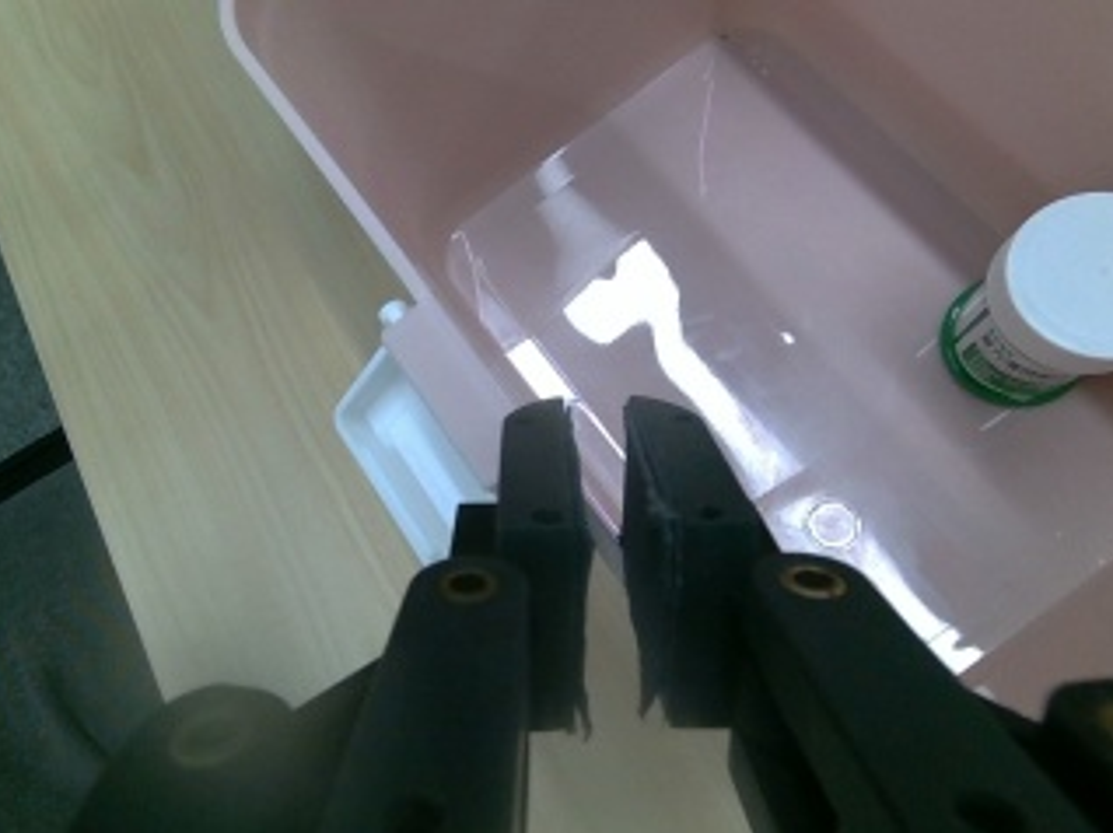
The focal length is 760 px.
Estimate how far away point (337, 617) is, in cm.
24.7
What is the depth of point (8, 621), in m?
0.338
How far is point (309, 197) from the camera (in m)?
0.288
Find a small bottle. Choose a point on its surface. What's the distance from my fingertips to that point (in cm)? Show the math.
Where the fingertips would meet: pixel (591, 463), depth ≈ 11.2 cm
Small bottle: pixel (1090, 292), depth ≈ 17.1 cm
Forward = object depth − fingertip depth = 17.1 − 11.2 = 5.9 cm
Right of the fingertips ≈ 11.8 cm
Down from the fingertips ≈ -3.5 cm
Total distance = √(forward² + right² + down²) = √(5.9² + 11.8² + (-3.5)²) = 13.6 cm
